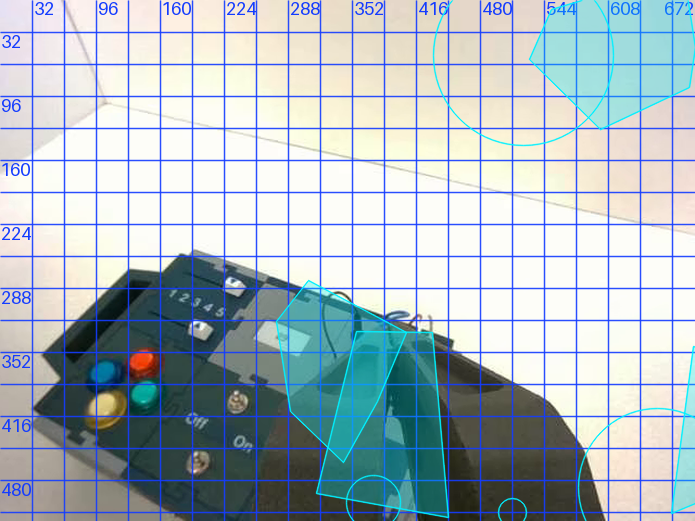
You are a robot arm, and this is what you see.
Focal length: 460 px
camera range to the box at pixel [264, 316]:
17.8 inches
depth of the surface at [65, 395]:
15.9 inches
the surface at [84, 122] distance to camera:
34.8 inches
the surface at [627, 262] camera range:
23.1 inches
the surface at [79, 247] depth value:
25.7 inches
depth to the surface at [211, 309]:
18.2 inches
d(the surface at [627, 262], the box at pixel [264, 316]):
18.4 inches
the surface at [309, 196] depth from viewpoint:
27.7 inches
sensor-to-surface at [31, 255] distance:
25.4 inches
